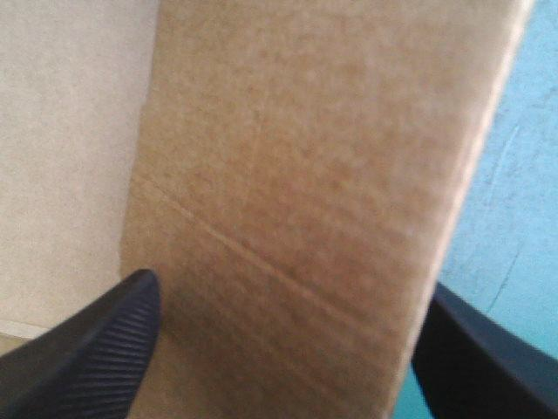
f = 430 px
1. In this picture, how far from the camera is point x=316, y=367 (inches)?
I'd estimate 3.5 in.
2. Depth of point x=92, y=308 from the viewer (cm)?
It's about 9.5 cm away.
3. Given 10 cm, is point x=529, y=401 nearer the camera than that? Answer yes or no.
Yes.
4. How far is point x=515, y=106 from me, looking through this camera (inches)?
The camera is 6.9 in from point x=515, y=106.
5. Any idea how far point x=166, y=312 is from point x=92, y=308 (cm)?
Around 4.6 cm.
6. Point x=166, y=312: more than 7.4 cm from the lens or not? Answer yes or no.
Yes.
